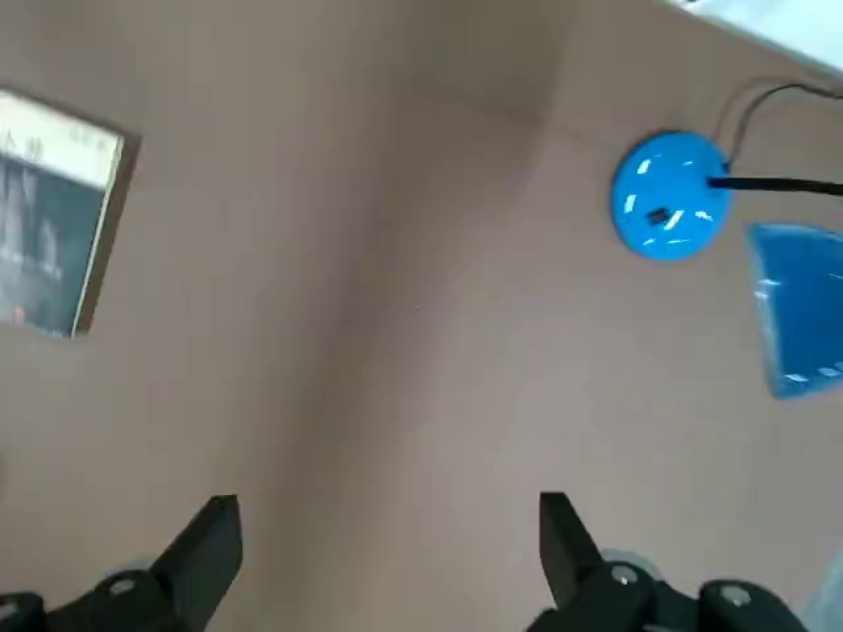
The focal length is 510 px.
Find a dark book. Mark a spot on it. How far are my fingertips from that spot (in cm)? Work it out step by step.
Where the fingertips would meet: at (395, 496), depth ≈ 15.6 cm
Dark book: at (53, 231), depth ≈ 48.9 cm
Forward = object depth - fingertip depth = 48.9 - 15.6 = 33.3 cm
Right of the fingertips ≈ -34.9 cm
Down from the fingertips ≈ -13.9 cm
Total distance = √(forward² + right² + down²) = √(33.3² + (-34.9)² + (-13.9)²) = 50.2 cm
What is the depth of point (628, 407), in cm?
62.6
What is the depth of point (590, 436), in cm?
62.9
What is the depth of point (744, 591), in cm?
8.8
